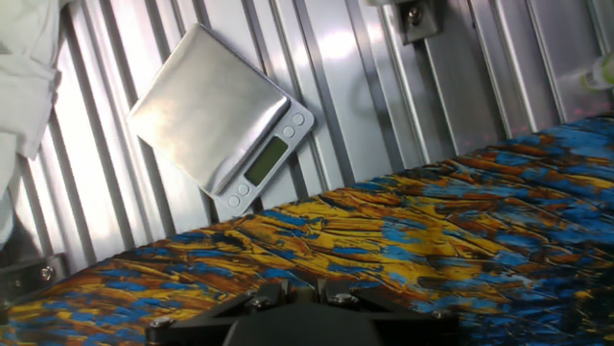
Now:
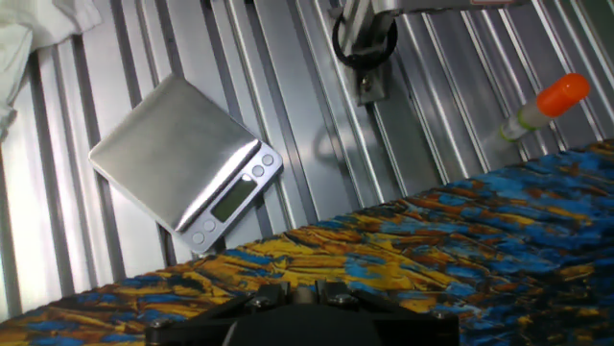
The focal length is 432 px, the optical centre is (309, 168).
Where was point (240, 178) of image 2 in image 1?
[270, 140]
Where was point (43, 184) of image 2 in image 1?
[94, 144]
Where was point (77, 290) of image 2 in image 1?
[136, 241]
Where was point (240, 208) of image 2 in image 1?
[273, 169]
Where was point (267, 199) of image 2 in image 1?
[301, 158]
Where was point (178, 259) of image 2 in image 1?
[220, 216]
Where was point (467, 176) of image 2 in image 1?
[535, 129]
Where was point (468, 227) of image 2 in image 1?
[528, 190]
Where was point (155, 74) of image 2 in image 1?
[181, 21]
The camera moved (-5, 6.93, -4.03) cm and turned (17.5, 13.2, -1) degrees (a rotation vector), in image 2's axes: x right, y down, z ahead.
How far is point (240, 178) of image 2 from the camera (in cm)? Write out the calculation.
In image 1: (270, 140)
Lens distortion: small
With the camera's turn undone = (270, 140) rotated by (-17.5, -13.2, 1) degrees = (162, 275)
Parallax in y = 275 − 178 = 97 px
Pixels from centre = 275 − 168 = 107 px
Depth = (focal length × move down − pixels from centre × move ahead) ÷ parallax = (432 × 6.93 − 107 × (-4.03)) ÷ 97 = (2993.76 − (-431.21)) ÷ 97 = 3424.97 ÷ 97 = 35.3 cm
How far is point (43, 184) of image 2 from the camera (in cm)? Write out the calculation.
In image 1: (94, 144)
Lens distortion: small
With the camera's turn undone = (94, 144) rotated by (-17.5, -13.2, 1) degrees = (-60, 281)
Parallax in x = -60 − 43 = -103 px
Pixels from centre = -60 − 309 = -369 px
Depth = (focal length × move right − pixels from centre × move ahead) ÷ parallax = (432 × (-5) − (-369) × (-4.03)) ÷ (-103) = (-2160 − 1487.07) ÷ (-103) = -3647.07 ÷ (-103) = 35.4 cm
